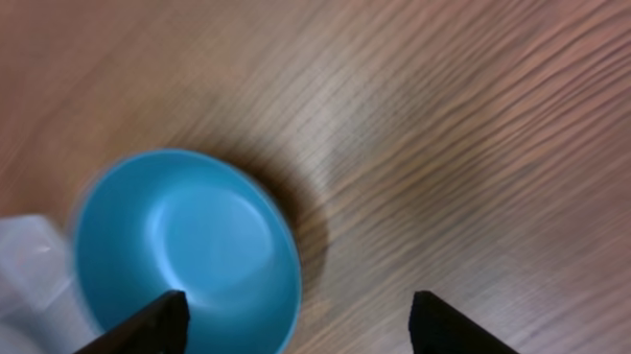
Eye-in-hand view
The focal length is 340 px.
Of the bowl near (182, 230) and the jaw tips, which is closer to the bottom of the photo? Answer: The jaw tips are nearer the bottom of the photo than the bowl near (182, 230).
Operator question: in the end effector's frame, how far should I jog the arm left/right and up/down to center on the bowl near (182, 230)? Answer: You'd move 95 mm to the left and 81 mm down.
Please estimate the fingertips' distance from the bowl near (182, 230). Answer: 213 mm in a straight line.
